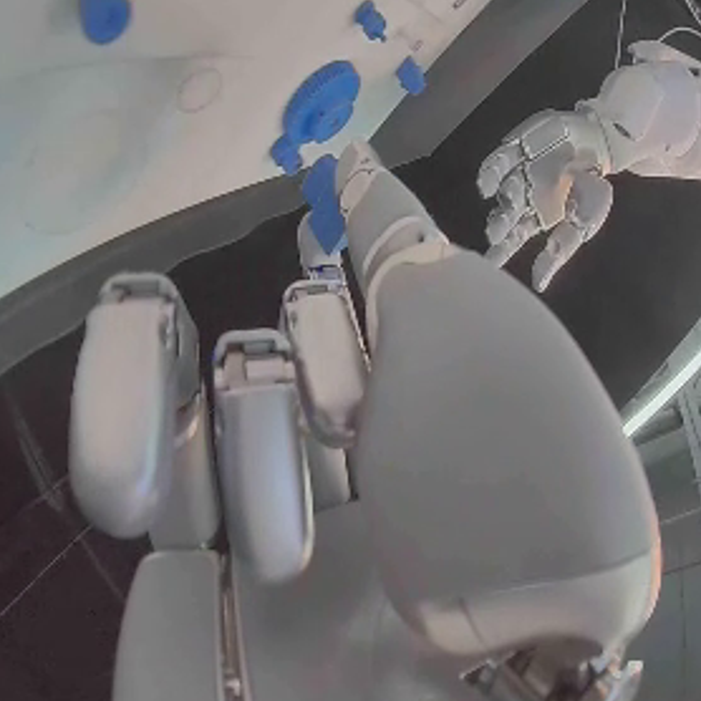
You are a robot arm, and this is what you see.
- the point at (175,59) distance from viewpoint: 11.0 centimeters
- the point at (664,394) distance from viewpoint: 174.1 centimeters
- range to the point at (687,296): 87.7 centimeters
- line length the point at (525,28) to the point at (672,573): 304.7 centimeters
